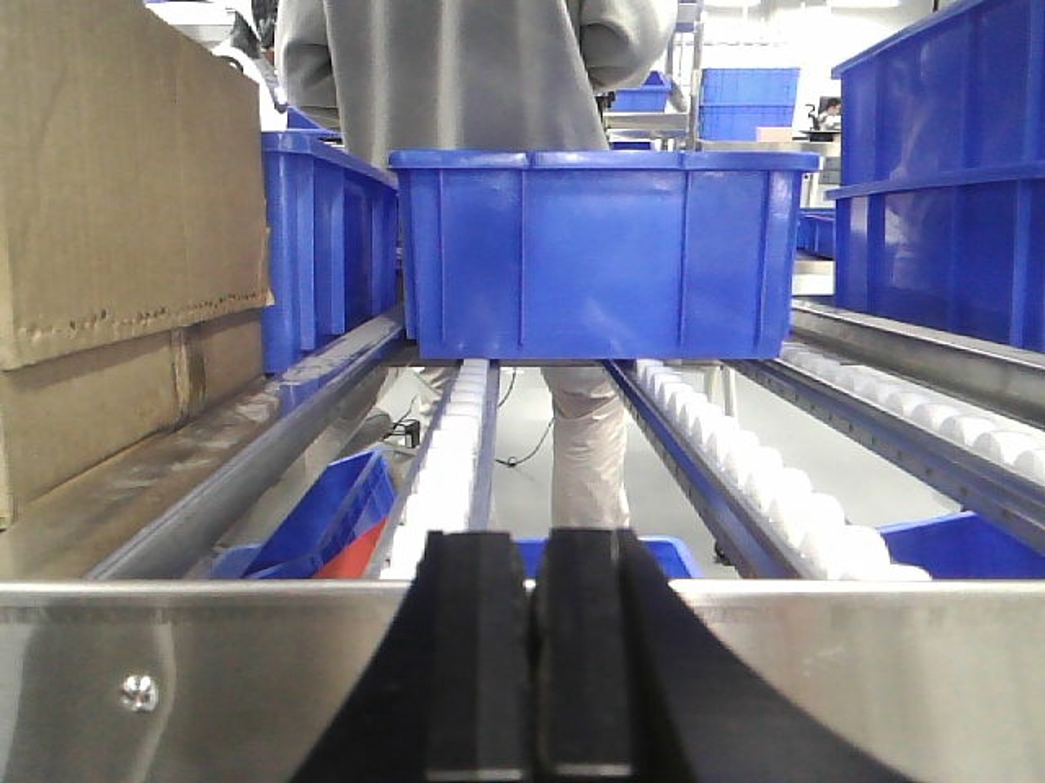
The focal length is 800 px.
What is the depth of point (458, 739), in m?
0.071
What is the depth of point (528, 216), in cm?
65.6
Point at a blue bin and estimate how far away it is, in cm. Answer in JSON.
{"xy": [546, 253], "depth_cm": 66.5}
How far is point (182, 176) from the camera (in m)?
0.405
